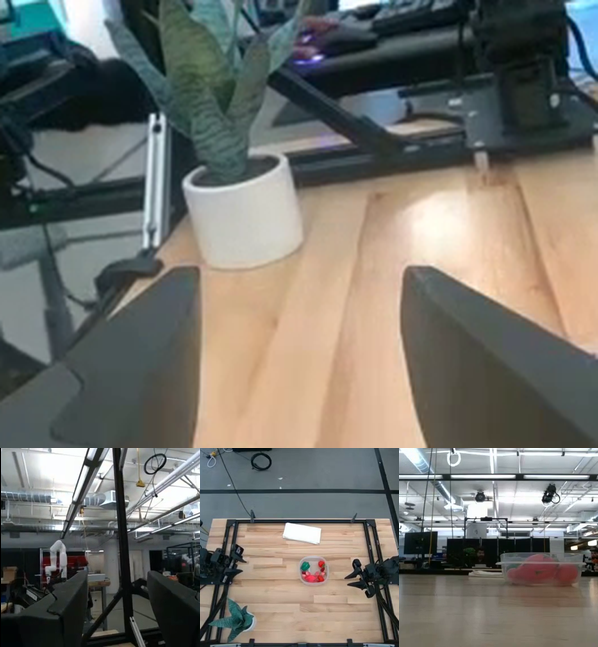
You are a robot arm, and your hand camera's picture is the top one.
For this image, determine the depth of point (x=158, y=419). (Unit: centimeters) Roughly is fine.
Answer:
7 cm from the camera.
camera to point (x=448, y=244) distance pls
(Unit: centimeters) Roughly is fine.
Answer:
Point (x=448, y=244) sits about 59 cm away.
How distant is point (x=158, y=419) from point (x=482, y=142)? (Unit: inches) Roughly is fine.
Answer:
Around 27 in.
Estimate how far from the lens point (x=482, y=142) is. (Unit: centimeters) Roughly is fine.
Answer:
Maybe 72 cm.
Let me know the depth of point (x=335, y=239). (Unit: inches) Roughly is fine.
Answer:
Estimated at 25 in.
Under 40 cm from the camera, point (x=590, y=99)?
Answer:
No.
